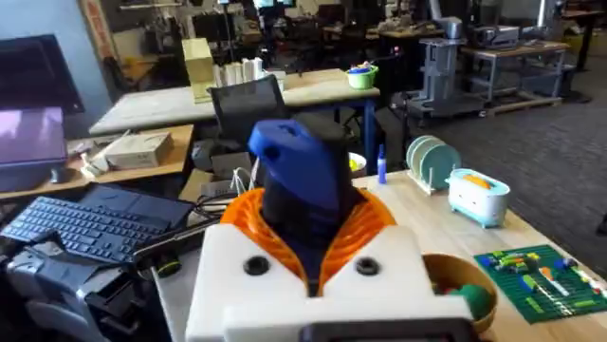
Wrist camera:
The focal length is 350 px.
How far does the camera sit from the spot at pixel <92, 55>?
301 cm.
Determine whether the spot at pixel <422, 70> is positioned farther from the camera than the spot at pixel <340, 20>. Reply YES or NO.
NO.
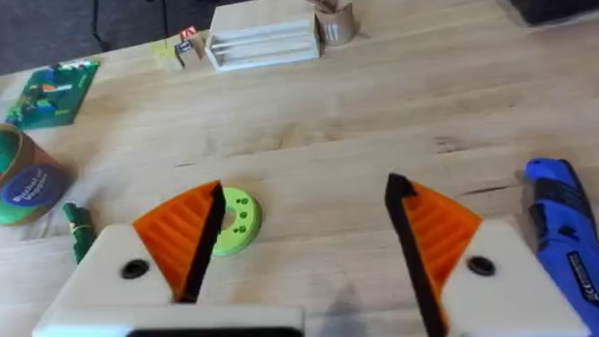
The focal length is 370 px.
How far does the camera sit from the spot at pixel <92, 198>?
57 cm.
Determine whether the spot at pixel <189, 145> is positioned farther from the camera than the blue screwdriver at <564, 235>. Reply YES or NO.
YES.
